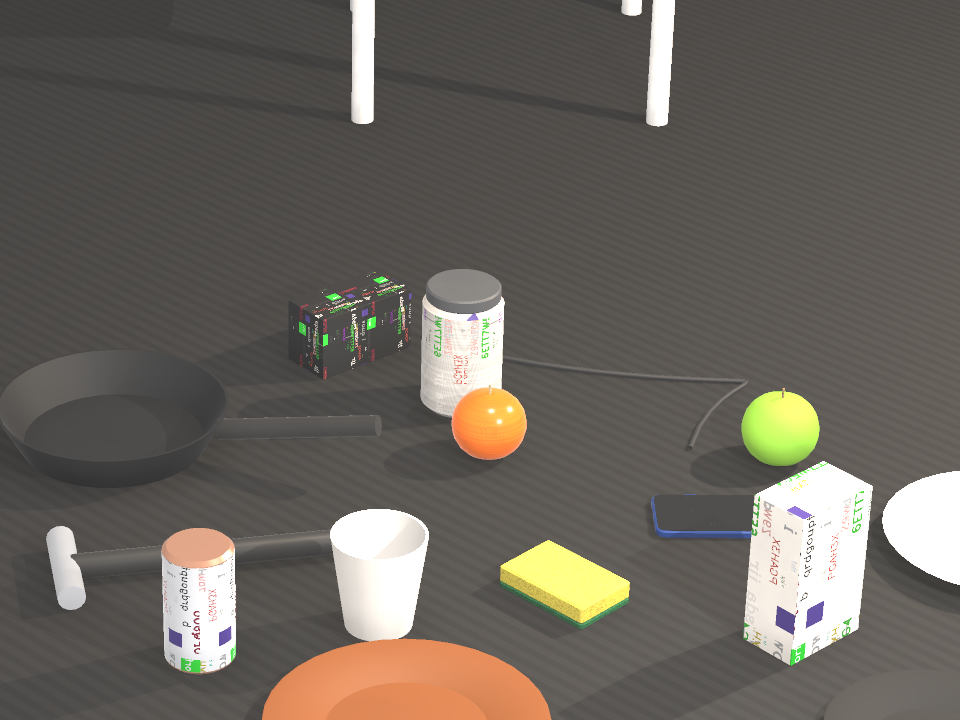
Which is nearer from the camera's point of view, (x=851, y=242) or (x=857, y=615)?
(x=857, y=615)

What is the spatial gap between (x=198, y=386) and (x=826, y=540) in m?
0.758

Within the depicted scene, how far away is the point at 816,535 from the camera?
2772 millimetres

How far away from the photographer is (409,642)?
2815 millimetres

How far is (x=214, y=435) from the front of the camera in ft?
10.415

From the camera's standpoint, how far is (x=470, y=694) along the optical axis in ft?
9.055

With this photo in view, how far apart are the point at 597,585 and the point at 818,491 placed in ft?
0.792

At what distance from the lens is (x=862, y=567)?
9.338ft

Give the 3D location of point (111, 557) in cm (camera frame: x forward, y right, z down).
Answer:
(291.5, -35.4, 19.0)

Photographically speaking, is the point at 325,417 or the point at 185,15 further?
the point at 185,15

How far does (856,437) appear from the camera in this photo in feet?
10.522

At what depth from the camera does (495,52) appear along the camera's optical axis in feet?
13.488

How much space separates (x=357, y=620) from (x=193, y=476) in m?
0.344

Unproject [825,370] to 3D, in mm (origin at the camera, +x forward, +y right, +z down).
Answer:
(3337, 380, 12)

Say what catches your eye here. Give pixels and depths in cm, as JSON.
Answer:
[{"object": "box", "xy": [807, 562], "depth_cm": 277.8}]

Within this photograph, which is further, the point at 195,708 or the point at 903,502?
the point at 903,502

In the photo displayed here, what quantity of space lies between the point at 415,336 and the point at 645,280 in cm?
30.5

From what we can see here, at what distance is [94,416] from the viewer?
319.5cm
